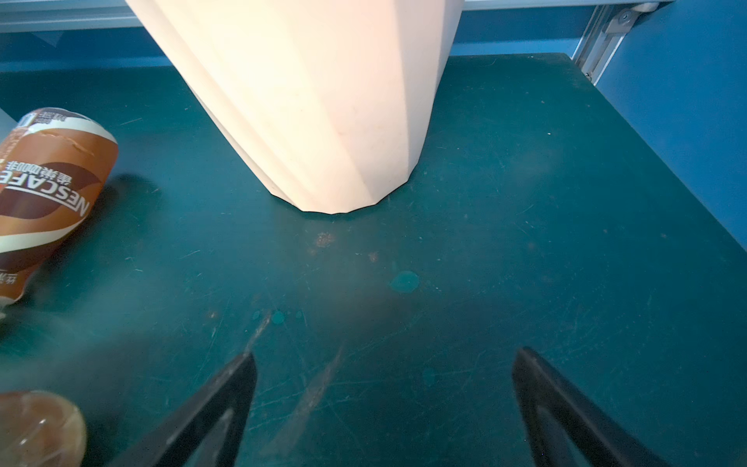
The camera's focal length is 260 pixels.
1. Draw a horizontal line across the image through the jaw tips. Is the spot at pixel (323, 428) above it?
no
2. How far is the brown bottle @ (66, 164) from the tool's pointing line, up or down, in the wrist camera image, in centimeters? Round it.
3 centimetres up
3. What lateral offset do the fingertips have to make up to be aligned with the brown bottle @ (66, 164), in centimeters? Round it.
23 centimetres to the left
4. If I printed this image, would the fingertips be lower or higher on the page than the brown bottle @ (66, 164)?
lower
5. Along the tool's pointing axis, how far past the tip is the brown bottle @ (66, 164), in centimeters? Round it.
13 centimetres
